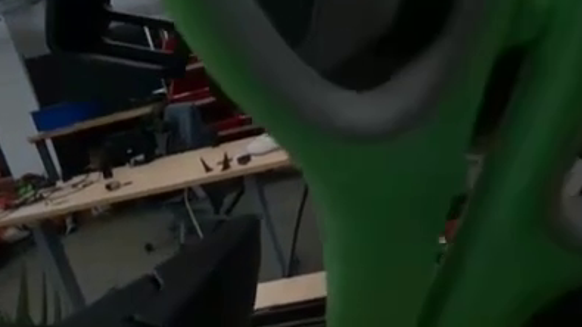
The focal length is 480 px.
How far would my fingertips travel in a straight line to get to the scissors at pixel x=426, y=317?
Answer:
Around 4.0 centimetres, I'd say.
